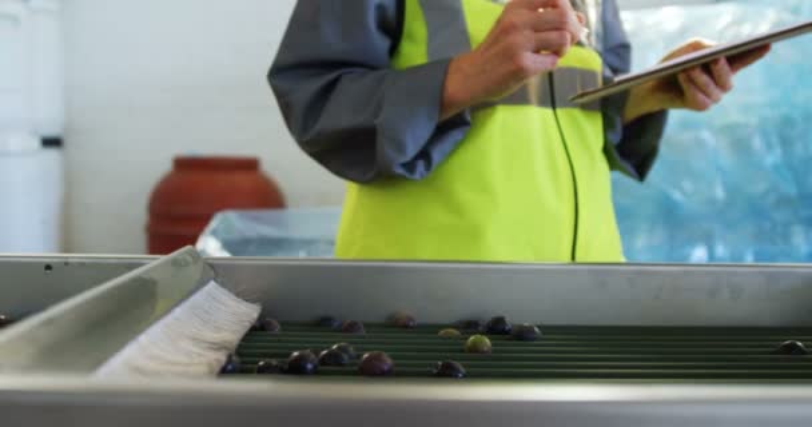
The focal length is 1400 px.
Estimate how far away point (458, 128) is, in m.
1.787
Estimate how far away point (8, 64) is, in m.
3.569
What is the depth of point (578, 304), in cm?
151.4
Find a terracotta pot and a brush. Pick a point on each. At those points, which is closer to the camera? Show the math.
Terracotta pot: pixel (205, 198), depth ≈ 351.1 cm
Brush: pixel (187, 338), depth ≈ 129.4 cm
Compare the depths: 129.4 < 351.1
Closer to the camera: brush
